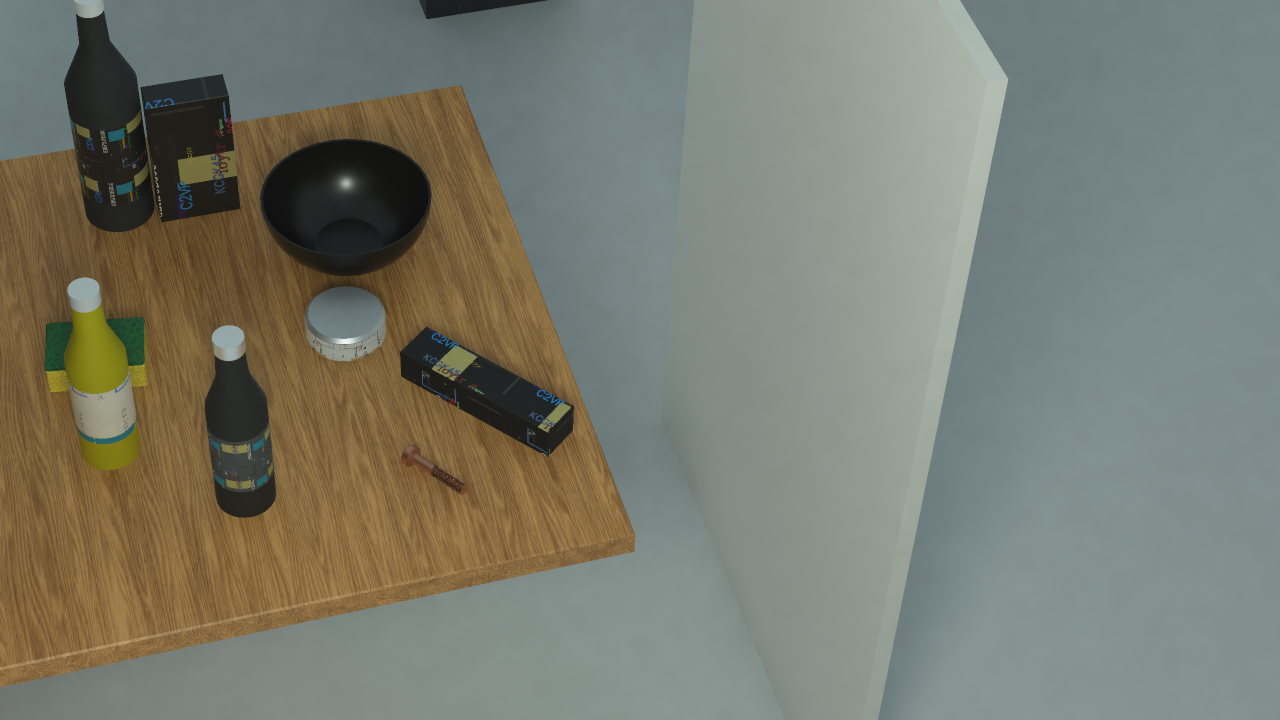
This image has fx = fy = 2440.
1.2 metres: is the box near (487, 391) farther than that from the camera?
a. Yes
b. No
Answer:
a. Yes
Measure the point at (213, 170) to the point at (507, 403), straight line.
a. 0.7 metres
b. 0.5 metres
c. 1.0 metres
d. 0.3 metres
Answer:
b. 0.5 metres
Pick the nearer of the can near (345, 324) and the point at (63, 145).
a. the can near (345, 324)
b. the point at (63, 145)
Answer:
a. the can near (345, 324)
Camera distance of the point at (401, 162)?
a. 4.1 metres
b. 1.8 metres
c. 2.7 metres
Answer:
c. 2.7 metres
What's the depth of the bolt near (431, 469) in this frame?
a. 4.1 metres
b. 11.1 metres
c. 2.5 metres
d. 6.7 metres
Answer:
c. 2.5 metres
The bowl near (346, 206) and the box near (487, 391): distance?
a. 0.7 metres
b. 3.0 metres
c. 0.3 metres
d. 1.5 metres
Answer:
c. 0.3 metres
